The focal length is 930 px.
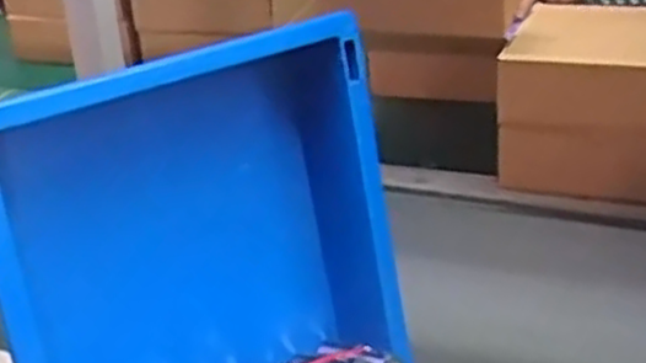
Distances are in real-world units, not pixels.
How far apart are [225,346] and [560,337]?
1.035 feet

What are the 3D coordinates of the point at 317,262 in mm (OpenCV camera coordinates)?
(-3, 50, 568)

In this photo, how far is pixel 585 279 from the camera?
0.831 metres

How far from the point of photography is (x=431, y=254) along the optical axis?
2.817 ft

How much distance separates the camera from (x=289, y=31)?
47.9cm

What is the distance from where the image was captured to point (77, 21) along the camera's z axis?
1015mm

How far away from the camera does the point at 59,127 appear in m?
0.455

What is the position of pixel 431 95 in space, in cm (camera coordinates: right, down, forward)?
(15.1, -11.9, 128.2)

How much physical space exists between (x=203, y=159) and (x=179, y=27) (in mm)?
828

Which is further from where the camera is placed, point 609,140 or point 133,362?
point 609,140

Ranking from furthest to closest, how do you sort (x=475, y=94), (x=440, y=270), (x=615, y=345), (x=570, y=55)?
(x=475, y=94) → (x=570, y=55) → (x=440, y=270) → (x=615, y=345)

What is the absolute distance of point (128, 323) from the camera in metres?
0.527

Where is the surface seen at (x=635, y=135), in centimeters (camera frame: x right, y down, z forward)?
(31.6, -4.6, 93.0)

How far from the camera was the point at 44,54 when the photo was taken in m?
1.376

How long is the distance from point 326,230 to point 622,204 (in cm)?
48.6

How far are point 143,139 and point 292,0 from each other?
2.025 ft

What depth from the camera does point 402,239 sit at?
34.54 inches

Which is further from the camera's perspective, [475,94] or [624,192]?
[475,94]

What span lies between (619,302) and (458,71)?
1.576 feet

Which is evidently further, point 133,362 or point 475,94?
point 475,94

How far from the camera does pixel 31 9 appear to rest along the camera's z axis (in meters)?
1.318

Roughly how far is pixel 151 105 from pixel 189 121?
2.6cm

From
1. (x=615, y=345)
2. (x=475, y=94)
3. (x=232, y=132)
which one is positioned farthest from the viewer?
(x=475, y=94)
